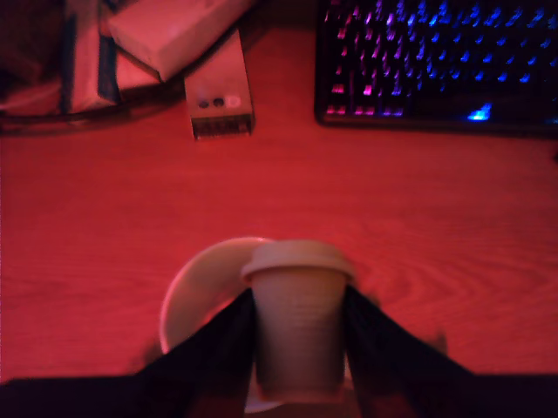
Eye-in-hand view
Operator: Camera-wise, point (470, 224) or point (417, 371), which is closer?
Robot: point (417, 371)
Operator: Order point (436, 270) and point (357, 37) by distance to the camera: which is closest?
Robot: point (436, 270)
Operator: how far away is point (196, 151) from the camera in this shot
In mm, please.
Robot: 293 mm
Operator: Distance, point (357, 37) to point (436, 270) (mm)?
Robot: 188 mm
